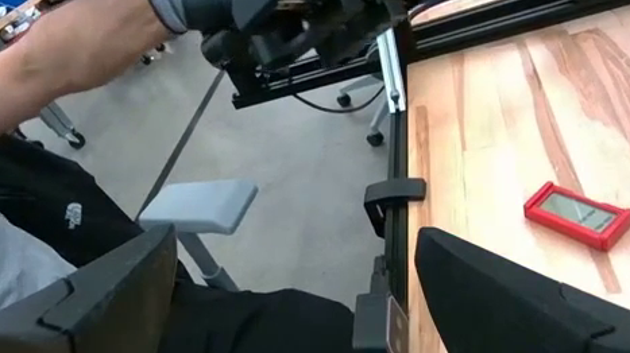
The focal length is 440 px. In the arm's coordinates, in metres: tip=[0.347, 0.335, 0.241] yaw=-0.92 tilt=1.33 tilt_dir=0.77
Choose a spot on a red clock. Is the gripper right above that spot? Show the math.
Red clock: pixel (590, 221)
Going straight down, the gripper lands: below the picture
Error right in the picture ~ 0.150 m
Error up in the picture ~ 0.165 m
Picture right, in the arm's axes = (cos(yaw), sin(yaw)) = (cos(-0.92), sin(-0.92)) = (0.606, -0.796)
Picture up, in the arm's axes = (-sin(yaw), cos(yaw)) = (0.796, 0.606)
Move = error right * picture right + error up * picture up = 0.150 * (0.606, -0.796) + 0.165 * (0.796, 0.606) = (0.222, -0.019) m
Target = tip + move = (0.347, 0.335) + (0.222, -0.019) = (0.569, 0.316) m
Length of the move = sqrt(0.222**2 + (-0.019)**2) = 0.223 m
Lined up (within 0.02 m)? 0.223 >= 0.02, so no
